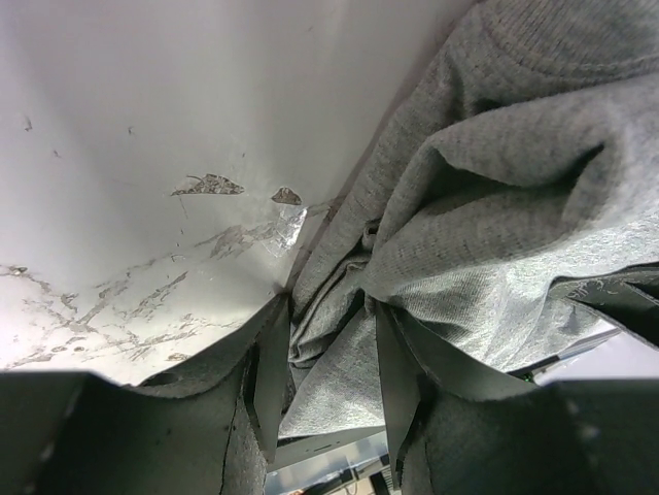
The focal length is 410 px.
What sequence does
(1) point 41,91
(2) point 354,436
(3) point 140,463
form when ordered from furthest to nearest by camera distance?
(2) point 354,436 → (1) point 41,91 → (3) point 140,463

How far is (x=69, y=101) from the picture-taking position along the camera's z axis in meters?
0.07

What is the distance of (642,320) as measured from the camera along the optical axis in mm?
212

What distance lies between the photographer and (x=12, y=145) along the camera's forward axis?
0.07 meters

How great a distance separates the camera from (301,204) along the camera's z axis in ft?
0.36

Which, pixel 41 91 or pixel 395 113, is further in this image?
pixel 395 113

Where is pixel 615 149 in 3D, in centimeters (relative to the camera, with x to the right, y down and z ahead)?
(4.8, -1.7, 6.8)

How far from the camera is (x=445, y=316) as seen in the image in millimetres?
148

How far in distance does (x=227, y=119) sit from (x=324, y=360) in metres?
0.11

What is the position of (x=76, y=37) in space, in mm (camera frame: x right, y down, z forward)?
(-39, -32, 60)

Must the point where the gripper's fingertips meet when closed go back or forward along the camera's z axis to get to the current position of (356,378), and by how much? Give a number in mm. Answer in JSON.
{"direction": "forward", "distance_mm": 22}

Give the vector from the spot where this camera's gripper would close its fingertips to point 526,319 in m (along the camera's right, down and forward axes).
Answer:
(0.100, 0.017, 0.057)

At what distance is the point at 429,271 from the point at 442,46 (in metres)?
0.05

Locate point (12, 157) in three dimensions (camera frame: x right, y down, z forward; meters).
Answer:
(-0.057, -0.016, 0.070)

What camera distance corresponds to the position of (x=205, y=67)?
70 millimetres

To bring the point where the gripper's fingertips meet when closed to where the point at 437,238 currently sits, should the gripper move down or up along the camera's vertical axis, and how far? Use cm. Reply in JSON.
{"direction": "up", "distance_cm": 2.1}

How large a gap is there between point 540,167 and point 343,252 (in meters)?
0.06

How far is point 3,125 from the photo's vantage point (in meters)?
0.07

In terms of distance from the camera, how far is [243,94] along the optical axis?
0.253 ft

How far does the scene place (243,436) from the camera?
0.243ft

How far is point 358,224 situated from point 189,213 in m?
0.05

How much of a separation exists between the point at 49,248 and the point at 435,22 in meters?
0.10

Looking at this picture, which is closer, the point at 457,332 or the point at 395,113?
the point at 395,113

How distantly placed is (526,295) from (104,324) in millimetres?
172

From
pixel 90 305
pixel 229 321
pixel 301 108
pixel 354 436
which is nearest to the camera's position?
pixel 301 108

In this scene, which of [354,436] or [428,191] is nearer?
[428,191]

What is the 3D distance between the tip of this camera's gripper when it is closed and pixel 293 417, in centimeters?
6.7
